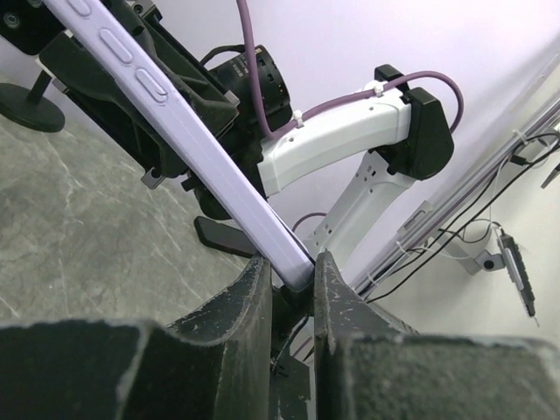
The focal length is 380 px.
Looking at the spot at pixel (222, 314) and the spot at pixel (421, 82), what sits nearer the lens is the spot at pixel (222, 314).
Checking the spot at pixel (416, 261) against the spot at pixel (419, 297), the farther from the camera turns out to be the spot at pixel (419, 297).
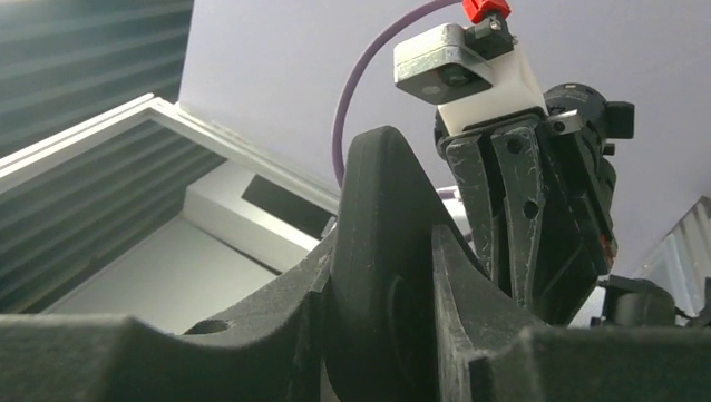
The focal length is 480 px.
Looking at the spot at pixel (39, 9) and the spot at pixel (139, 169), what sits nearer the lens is the spot at pixel (39, 9).
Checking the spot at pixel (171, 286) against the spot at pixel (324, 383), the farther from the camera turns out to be the spot at pixel (171, 286).
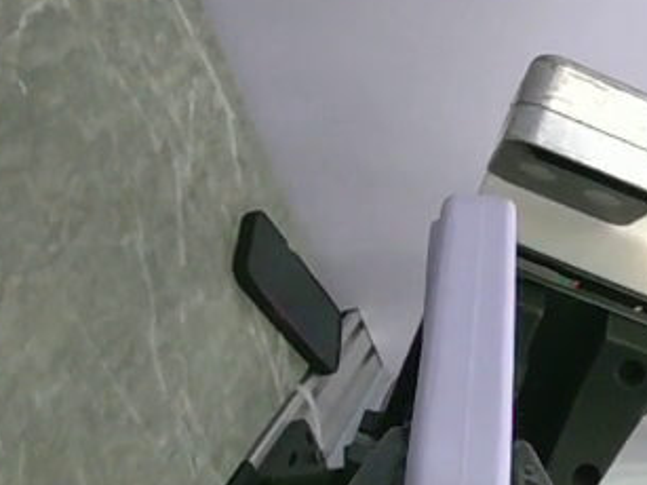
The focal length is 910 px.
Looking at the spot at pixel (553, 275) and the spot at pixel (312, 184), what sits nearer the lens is the spot at pixel (553, 275).
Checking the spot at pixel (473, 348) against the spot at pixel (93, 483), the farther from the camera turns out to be the spot at pixel (93, 483).
